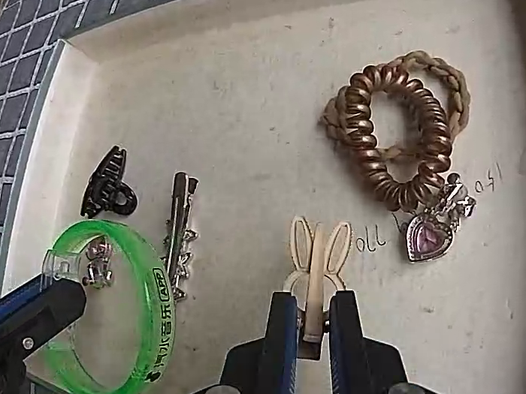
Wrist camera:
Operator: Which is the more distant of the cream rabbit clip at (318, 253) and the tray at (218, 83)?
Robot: the tray
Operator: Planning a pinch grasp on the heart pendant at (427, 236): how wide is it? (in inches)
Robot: 0.7 inches
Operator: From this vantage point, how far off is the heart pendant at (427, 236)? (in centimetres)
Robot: 16.5 centimetres
